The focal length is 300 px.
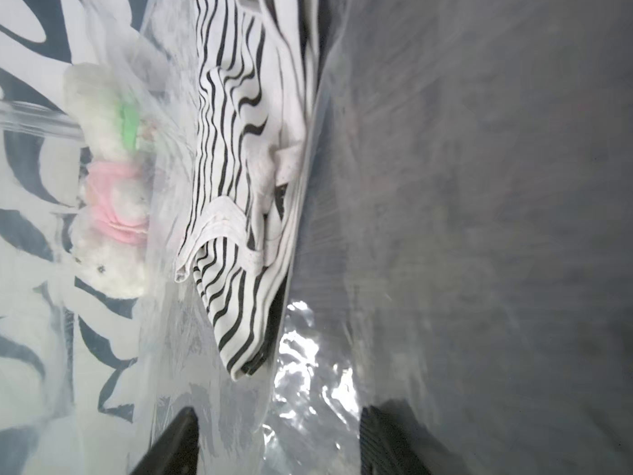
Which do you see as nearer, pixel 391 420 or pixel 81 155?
pixel 391 420

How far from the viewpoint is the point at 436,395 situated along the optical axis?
0.08 metres

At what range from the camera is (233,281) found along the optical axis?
0.546ft

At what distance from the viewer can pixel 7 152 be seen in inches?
18.34

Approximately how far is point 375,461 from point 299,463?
0.07 meters

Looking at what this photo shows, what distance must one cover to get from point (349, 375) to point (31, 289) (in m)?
0.61

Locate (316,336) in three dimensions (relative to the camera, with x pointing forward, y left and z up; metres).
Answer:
(0.119, 0.001, -0.036)

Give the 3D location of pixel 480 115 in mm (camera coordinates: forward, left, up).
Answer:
(72, -36, 25)

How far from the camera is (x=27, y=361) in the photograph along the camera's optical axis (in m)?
0.45

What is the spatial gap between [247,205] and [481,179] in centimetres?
10.4

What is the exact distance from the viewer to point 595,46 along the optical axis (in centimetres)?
5.7

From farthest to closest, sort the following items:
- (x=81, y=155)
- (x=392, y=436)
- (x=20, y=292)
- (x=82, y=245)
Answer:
(x=81, y=155), (x=20, y=292), (x=82, y=245), (x=392, y=436)

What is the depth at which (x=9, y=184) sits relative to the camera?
0.47 metres

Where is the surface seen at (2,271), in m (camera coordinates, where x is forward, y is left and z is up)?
(0.448, 0.509, -0.051)

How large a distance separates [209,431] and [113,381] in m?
0.42

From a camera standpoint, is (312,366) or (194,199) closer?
(312,366)

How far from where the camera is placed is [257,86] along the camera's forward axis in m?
0.14

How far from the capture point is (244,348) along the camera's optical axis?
0.15 metres

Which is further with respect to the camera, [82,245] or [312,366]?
[82,245]

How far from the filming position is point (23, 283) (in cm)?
46.0

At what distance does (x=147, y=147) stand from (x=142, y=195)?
0.185 feet

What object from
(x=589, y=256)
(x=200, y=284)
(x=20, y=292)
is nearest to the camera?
(x=589, y=256)

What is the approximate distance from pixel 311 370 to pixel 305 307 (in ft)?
0.08
